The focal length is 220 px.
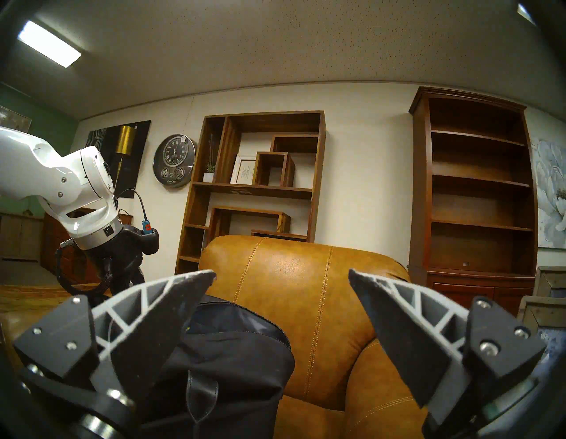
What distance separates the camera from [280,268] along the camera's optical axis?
29.81 inches

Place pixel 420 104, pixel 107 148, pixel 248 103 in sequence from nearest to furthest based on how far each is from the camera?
pixel 420 104
pixel 248 103
pixel 107 148

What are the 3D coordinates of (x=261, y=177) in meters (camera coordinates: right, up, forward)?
(-0.158, 0.321, 1.874)

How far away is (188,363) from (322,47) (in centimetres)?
211.4

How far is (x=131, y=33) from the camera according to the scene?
4.897 ft

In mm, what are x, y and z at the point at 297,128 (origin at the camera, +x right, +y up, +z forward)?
(161, 786, 1946)

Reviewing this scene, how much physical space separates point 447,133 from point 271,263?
154.5cm

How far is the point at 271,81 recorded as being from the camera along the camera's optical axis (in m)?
2.106

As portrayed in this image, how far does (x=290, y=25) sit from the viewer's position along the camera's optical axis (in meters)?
1.436

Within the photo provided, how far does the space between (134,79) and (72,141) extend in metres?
2.276

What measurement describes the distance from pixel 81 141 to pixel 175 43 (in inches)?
111.71

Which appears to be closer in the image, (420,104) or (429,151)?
(429,151)

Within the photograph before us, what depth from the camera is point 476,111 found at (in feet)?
4.442

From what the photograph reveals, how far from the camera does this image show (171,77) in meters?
2.169

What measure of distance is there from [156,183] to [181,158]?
0.444 meters

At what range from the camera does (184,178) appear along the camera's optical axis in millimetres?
2208

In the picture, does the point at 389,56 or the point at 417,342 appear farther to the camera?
the point at 389,56

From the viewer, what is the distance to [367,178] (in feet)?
5.742

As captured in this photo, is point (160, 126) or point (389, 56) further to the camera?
point (160, 126)

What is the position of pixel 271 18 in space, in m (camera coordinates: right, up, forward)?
(-0.062, 1.455, 1.390)

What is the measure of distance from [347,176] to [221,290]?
56.53 inches

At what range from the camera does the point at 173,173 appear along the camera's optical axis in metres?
2.261

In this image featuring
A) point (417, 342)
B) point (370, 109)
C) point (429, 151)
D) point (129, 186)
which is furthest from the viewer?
point (129, 186)
